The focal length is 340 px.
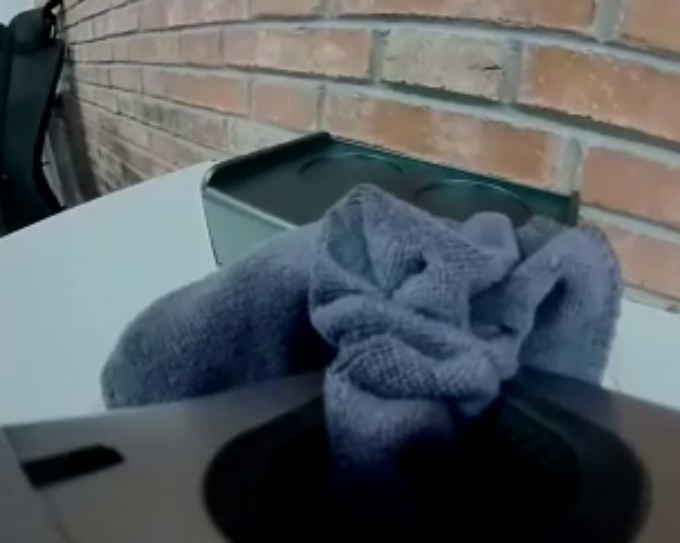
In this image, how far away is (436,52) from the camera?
0.220 m

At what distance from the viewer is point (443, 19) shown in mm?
202

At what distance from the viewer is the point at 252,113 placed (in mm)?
398

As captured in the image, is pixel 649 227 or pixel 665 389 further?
pixel 649 227

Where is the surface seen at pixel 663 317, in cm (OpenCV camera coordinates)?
(24.6, 5.2, 19.5)

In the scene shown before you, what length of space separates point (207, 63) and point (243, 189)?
30.7cm

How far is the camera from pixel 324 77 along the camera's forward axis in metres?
0.303

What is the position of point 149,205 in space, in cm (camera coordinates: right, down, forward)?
(-22.3, -6.7, 38.6)

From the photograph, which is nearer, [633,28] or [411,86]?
[633,28]

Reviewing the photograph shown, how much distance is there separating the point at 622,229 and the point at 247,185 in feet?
0.927

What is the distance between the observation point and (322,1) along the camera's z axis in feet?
0.857

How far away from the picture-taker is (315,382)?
95 mm

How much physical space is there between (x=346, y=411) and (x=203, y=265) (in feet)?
0.811

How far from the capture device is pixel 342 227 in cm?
9.8

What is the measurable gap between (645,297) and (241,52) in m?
0.496

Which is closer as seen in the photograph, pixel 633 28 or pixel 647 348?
pixel 633 28

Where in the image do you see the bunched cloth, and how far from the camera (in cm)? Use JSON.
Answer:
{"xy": [407, 277], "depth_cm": 8.8}

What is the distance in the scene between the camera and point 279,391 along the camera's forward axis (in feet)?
0.298
